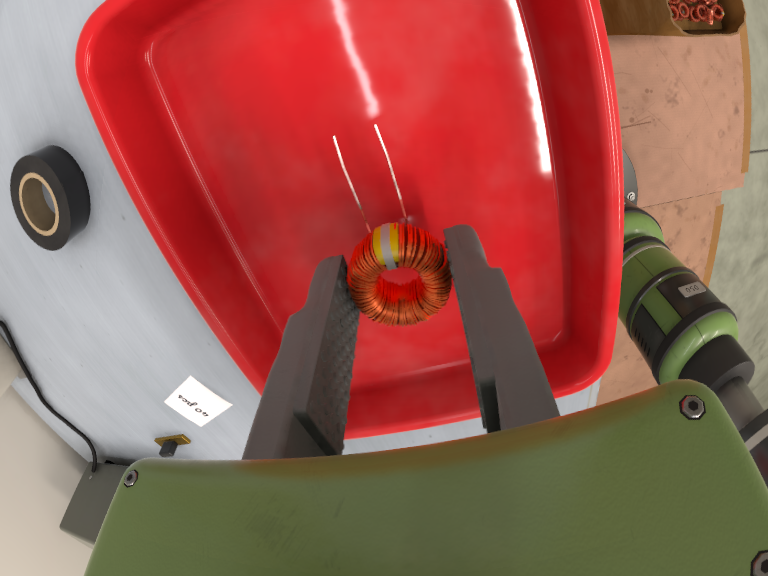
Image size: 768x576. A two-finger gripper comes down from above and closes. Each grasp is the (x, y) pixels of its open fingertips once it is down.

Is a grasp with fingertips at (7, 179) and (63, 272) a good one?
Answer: No

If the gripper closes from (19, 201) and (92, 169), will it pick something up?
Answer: Yes

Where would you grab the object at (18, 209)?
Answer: [[31, 135], [80, 253]]

